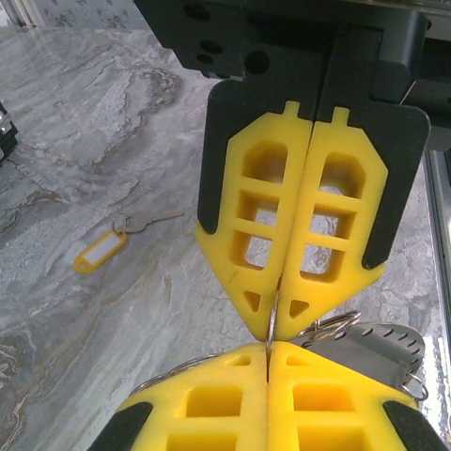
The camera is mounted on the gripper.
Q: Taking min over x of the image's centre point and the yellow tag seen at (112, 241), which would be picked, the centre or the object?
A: the object
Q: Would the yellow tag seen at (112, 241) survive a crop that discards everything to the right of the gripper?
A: yes
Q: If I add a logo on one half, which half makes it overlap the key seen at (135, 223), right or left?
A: left
